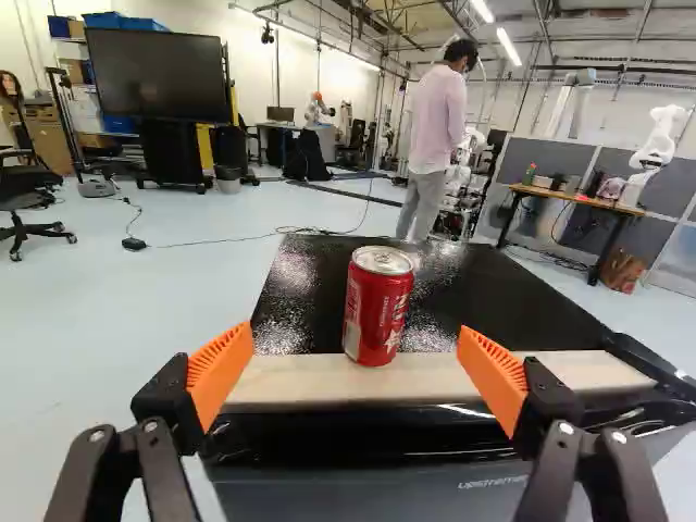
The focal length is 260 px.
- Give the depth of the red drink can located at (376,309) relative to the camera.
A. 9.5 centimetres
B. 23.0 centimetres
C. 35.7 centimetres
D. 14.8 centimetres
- B.
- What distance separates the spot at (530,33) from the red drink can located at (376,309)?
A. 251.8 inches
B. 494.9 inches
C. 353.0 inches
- C.
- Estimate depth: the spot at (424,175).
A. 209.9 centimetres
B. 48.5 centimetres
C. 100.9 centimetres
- A.
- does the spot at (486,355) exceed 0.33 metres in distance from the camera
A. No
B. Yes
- A.
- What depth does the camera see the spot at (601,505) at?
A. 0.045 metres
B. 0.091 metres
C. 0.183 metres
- B.
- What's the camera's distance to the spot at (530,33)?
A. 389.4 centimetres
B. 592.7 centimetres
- B.
